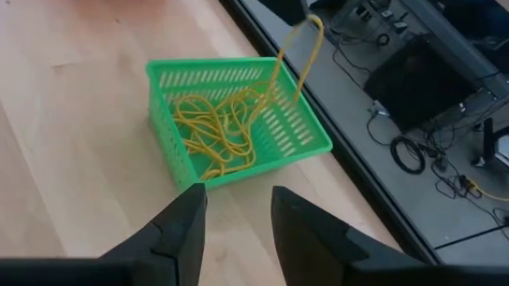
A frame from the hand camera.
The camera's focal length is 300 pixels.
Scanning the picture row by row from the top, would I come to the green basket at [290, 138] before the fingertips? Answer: Yes
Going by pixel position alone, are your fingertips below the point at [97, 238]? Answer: No
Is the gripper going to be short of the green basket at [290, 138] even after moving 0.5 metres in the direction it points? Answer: No
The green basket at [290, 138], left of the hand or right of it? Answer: Right
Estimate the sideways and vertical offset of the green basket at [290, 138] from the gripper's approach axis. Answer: Right by 0.070 metres / down by 0.050 metres
